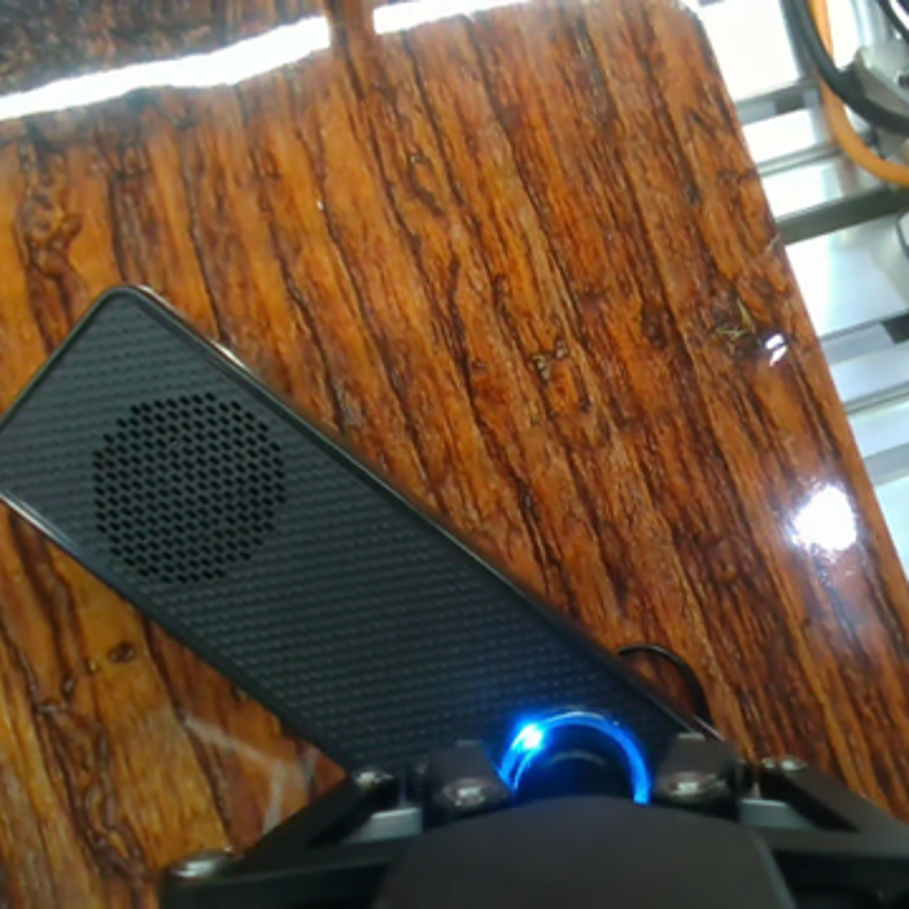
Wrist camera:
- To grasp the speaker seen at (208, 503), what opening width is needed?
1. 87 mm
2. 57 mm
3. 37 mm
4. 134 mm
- 2
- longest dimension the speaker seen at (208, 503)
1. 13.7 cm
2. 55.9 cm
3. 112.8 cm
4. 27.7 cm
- 1
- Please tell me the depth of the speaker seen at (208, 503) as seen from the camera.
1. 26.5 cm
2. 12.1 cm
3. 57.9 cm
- 1
